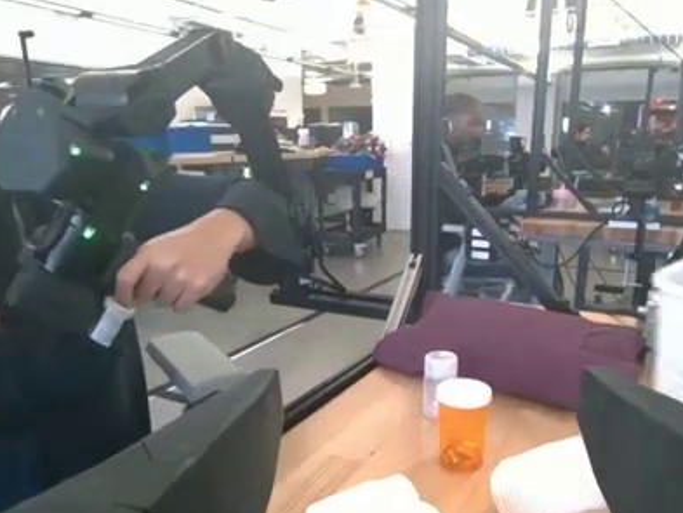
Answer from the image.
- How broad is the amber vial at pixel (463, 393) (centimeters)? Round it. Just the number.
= 4
